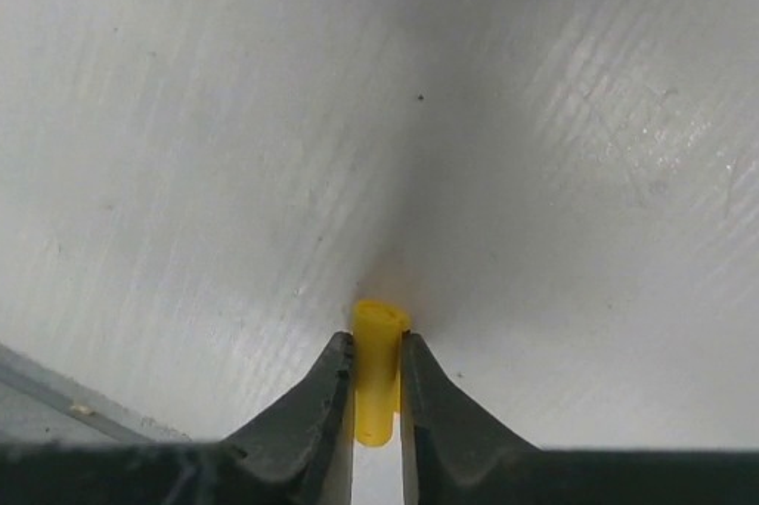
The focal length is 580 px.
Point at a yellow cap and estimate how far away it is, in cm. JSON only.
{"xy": [380, 324], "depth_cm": 14.0}
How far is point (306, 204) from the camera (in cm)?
14.3
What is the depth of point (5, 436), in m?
0.196
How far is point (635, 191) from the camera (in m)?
0.131
